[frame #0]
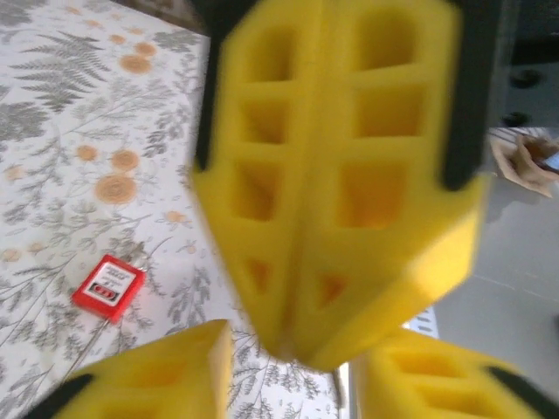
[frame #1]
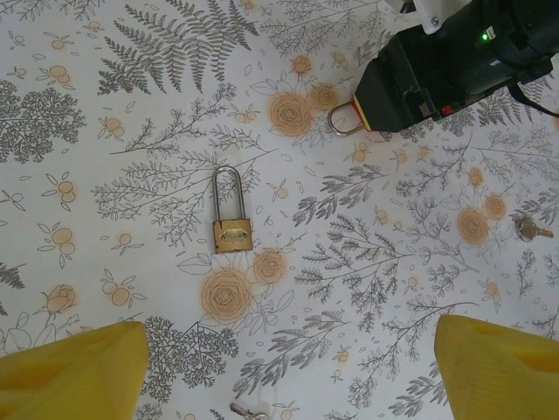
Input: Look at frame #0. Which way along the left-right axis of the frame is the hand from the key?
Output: right
